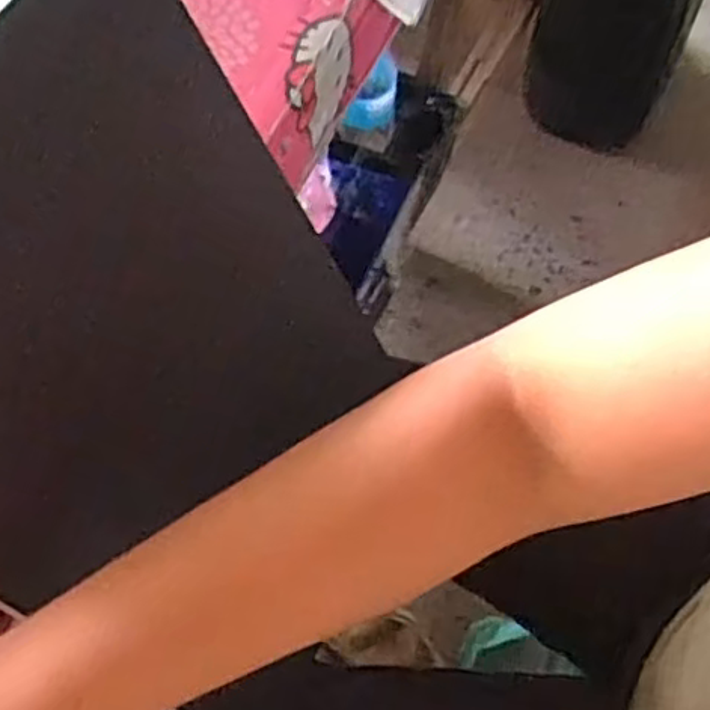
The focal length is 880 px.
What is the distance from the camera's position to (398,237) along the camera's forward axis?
3.823 feet

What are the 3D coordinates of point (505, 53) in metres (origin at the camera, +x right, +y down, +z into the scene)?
(0.233, -0.466, 1.384)

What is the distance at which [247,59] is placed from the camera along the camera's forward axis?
0.51m

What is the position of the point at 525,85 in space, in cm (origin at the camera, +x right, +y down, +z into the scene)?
(27.5, -43.5, 144.1)

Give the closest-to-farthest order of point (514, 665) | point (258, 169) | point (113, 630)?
point (113, 630), point (258, 169), point (514, 665)

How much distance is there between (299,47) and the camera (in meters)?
0.51

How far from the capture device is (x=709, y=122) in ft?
5.13

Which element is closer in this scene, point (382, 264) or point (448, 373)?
point (448, 373)

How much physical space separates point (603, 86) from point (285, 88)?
1.10 meters

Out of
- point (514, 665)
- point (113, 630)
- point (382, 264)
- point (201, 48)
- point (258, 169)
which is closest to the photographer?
point (113, 630)

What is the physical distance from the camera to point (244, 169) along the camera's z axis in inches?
18.61

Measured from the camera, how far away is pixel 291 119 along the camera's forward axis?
50.6cm

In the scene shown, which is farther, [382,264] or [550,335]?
[382,264]

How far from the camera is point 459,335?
1.39 m

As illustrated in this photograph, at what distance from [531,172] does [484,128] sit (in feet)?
0.38

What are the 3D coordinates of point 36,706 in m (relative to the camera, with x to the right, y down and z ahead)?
(-0.104, 0.114, 0.283)

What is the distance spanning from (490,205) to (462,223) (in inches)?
2.85

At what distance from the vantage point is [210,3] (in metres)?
0.53

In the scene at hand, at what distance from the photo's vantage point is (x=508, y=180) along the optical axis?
1525 millimetres

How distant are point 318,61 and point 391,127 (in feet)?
2.11

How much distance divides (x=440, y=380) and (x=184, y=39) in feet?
0.71

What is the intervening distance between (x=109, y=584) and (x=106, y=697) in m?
0.04
